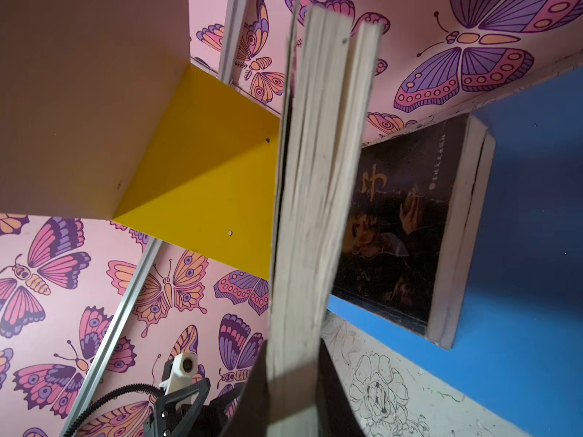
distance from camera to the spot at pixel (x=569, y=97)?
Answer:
about 14.8 centimetres
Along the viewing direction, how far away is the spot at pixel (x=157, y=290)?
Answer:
about 64.0 centimetres
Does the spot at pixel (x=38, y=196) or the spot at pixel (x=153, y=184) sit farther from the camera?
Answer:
the spot at pixel (x=153, y=184)
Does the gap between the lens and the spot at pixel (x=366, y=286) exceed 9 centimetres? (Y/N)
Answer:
Y
